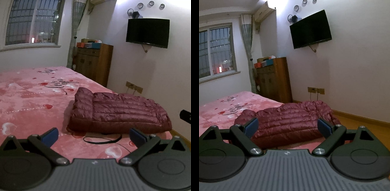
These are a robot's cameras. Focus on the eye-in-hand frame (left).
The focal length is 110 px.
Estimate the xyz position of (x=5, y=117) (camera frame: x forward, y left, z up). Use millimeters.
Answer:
(393, 447, -96)

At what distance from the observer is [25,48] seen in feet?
6.49

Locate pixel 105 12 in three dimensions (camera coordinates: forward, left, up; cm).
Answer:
(187.5, -22.5, 183.6)

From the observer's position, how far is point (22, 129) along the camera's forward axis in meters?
0.36

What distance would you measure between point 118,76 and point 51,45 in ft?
5.79

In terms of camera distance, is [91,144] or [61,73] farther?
[61,73]

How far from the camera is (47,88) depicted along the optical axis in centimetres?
74.5

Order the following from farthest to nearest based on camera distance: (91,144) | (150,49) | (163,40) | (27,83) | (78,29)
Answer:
(78,29), (150,49), (163,40), (27,83), (91,144)

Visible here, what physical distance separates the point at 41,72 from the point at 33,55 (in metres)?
1.44

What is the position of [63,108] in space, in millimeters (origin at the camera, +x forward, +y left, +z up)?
(556, 172, -68)

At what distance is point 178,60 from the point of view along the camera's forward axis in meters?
1.02

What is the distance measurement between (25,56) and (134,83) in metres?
2.39

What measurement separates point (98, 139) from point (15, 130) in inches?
13.71

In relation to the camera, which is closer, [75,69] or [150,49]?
[150,49]

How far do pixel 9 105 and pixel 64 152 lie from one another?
449 millimetres

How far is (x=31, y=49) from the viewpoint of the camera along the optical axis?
6.816ft

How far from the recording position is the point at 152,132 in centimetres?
43.5

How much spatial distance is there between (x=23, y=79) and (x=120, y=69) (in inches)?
59.53

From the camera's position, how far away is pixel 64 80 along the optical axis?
958 millimetres

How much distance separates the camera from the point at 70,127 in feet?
1.37

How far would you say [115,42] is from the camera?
1838mm

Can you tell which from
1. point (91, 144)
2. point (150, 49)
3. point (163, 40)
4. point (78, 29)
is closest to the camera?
point (91, 144)

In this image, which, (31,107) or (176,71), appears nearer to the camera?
(31,107)
